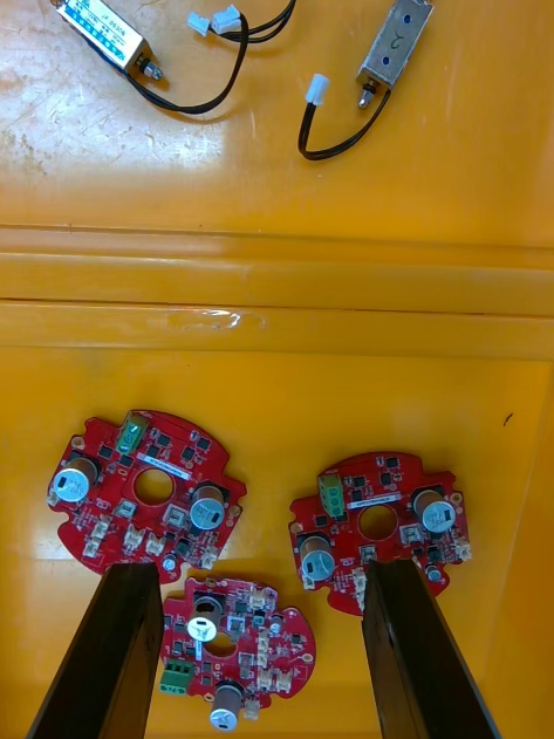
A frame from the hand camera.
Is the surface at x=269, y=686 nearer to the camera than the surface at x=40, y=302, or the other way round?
The surface at x=40, y=302
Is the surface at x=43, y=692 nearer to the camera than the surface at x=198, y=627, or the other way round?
The surface at x=198, y=627
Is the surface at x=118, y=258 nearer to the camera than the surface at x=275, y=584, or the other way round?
The surface at x=118, y=258
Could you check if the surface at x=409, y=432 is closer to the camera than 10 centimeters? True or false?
False
